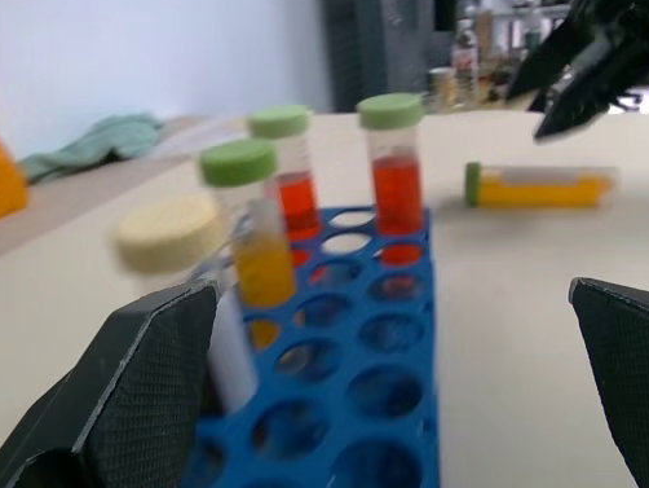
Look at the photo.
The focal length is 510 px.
How much distance separates the camera from the spot at pixel column 96, row 148? No need to be exact. 69 centimetres
the depth at the spot at pixel column 129, row 383? No need to be exact. 7 centimetres
Range to the spot at pixel column 166, row 316? No need to be exact. 8 centimetres
Depth to the spot at pixel column 582, row 53, please. No need to be exact. 33 centimetres
Camera distance of the spot at pixel column 632, row 413? No need to be exact. 8 centimetres
